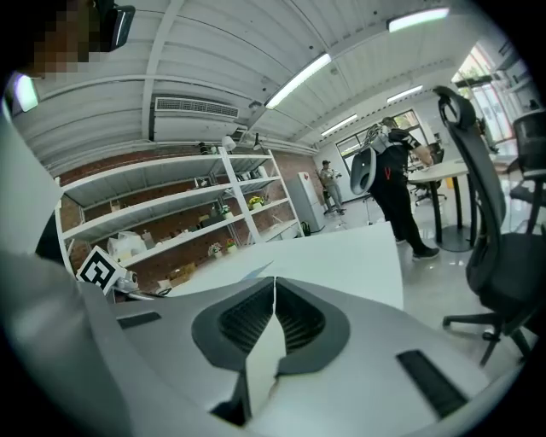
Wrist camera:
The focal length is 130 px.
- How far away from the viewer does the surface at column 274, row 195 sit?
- About 3.104 metres.
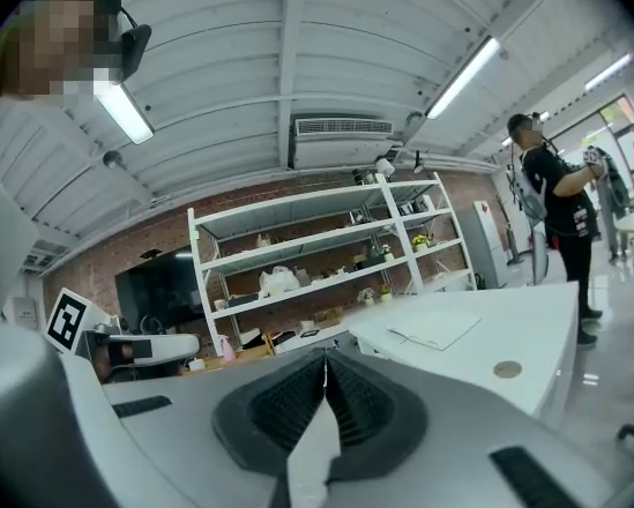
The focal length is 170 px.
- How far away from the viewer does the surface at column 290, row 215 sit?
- About 2.008 metres.
